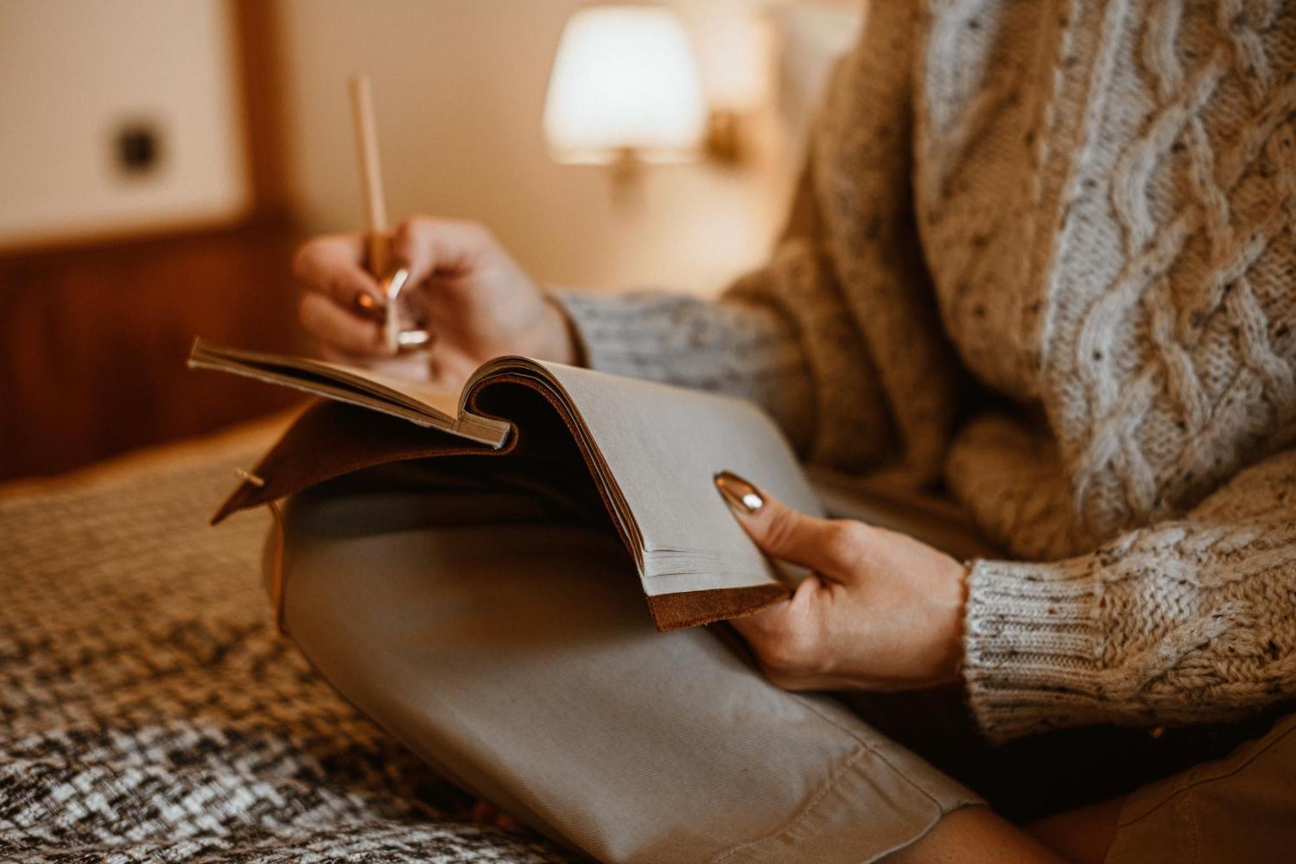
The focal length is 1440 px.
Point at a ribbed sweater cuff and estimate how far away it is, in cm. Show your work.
Position in the image: (1031, 645)
Edges: (1026, 733), (1037, 563)
Size in the image = sqrt((1037 - 1026)**2 + (733 - 563)**2) = 170 px
Physical size ~ 7.3 cm
Depth = focal length * physical size / size in the image = 1440 * 7.3 / 170 = 61.8 cm
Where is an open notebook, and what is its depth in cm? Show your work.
Position in the image: (552, 459)
Edges: (189, 361), (816, 511)
Size in the image = sqrt((816 - 189)**2 + (511 - 361)**2) = 645 px
Physical size ~ 26.7 cm
Depth = focal length * physical size / size in the image = 1440 * 26.7 / 645 = 59.6 cm
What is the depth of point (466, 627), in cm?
62.2
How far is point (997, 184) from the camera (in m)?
0.783
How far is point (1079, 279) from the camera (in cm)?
70.3
